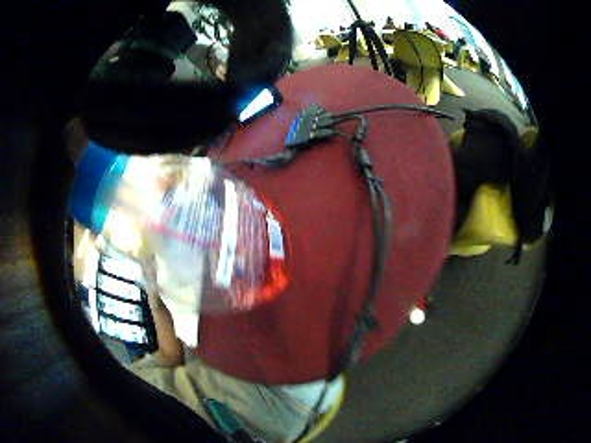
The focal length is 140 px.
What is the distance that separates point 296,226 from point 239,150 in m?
0.247

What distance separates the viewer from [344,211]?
14.0 cm

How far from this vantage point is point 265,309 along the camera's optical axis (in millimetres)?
143

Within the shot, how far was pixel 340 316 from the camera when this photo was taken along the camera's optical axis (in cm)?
10.7

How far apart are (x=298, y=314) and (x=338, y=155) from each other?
0.605 feet

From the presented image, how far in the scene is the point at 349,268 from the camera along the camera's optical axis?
119 millimetres

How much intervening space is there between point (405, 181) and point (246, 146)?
0.298 metres

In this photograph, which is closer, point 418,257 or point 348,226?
point 418,257

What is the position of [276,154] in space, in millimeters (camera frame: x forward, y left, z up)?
(220, 40, 95)

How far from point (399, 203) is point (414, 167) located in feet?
0.150

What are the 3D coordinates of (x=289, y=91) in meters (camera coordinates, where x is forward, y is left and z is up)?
(0.318, 0.032, 0.338)

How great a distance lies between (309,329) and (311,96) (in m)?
0.386

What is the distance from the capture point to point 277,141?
0.234 metres

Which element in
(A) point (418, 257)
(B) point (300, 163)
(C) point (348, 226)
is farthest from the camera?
(B) point (300, 163)

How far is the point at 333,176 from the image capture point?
160 mm

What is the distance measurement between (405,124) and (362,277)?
0.185 m

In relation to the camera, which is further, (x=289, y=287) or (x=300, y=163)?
(x=300, y=163)

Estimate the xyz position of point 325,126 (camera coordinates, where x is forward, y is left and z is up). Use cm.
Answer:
(17.6, -3.5, 11.9)

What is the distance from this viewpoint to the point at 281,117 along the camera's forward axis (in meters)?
0.266

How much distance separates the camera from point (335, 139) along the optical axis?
177mm

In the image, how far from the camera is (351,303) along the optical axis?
107mm

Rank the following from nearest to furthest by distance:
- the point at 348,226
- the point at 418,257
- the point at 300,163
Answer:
the point at 418,257, the point at 348,226, the point at 300,163

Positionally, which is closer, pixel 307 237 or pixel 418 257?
pixel 418 257
